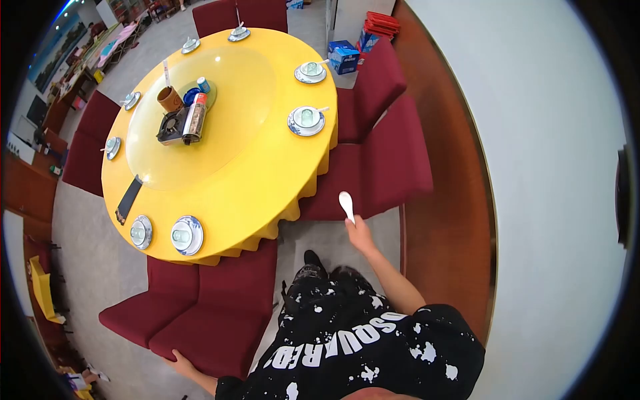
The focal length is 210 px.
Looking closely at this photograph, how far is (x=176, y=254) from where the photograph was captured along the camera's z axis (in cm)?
68.5

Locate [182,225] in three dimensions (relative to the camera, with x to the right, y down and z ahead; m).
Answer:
(-0.544, 0.109, 0.694)

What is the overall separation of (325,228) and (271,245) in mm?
566

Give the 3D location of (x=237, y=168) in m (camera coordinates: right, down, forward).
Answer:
(-0.338, -0.124, 0.814)

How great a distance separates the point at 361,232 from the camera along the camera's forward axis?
57.6 cm

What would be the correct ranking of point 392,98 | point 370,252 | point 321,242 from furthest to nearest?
point 321,242, point 392,98, point 370,252

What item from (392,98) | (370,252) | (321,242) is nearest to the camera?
(370,252)

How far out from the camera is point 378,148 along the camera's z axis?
84.6cm

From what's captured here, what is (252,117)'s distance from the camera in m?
0.855

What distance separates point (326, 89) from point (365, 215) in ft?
2.219

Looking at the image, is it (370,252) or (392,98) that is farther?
(392,98)

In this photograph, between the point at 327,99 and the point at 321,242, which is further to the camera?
the point at 321,242

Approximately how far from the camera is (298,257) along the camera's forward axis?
145.7 centimetres

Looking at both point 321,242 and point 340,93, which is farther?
point 321,242

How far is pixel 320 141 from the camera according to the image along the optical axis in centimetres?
83.8

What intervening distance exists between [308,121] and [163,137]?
2.237 feet

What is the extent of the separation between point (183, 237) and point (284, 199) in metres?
0.445

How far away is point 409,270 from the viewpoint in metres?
1.303

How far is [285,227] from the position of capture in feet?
4.849

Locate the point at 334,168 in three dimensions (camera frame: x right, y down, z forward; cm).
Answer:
(8.8, -15.7, 111.2)

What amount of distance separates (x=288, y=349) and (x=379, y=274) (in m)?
0.322

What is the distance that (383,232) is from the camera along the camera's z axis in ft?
5.259

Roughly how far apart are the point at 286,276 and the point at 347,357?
1.298m
